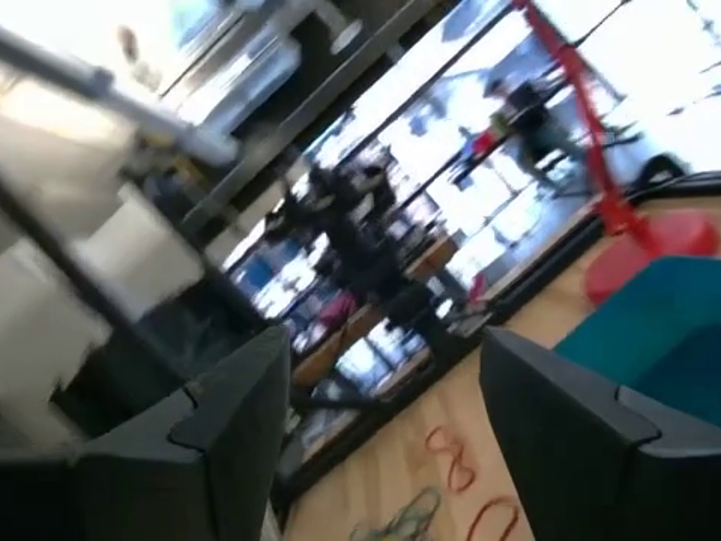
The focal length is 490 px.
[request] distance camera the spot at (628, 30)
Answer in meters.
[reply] It's 3.872 m away.
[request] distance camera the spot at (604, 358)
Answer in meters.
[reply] It's 0.425 m away.
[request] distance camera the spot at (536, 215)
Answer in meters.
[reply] It's 3.776 m away.
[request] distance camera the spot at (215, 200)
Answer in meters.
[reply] It's 3.748 m away.
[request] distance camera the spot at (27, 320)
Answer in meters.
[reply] It's 2.940 m away.
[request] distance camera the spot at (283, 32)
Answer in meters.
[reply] It's 3.516 m away.
